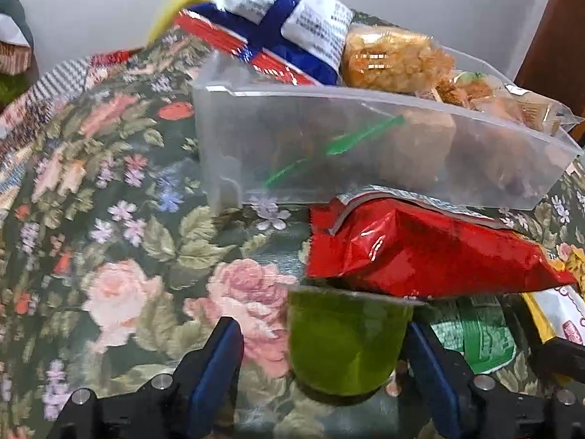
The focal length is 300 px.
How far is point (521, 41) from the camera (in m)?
1.444
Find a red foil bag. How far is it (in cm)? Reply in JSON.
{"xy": [422, 251], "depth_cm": 9.6}
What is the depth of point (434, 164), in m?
0.155
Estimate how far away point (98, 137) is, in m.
0.174
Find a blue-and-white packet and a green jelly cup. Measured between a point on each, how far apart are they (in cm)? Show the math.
Blue-and-white packet: pixel (294, 25), depth: about 11.2 cm
Green jelly cup: pixel (346, 349), depth: about 9.6 cm
Offset across the image: about 13.8 cm
Depth offset = 11.2 - 9.6 = 1.6 cm
Straight-line distance = sqrt(offset across the image^2 + depth offset^2) = sqrt(13.8^2 + 1.6^2) = 13.9 cm
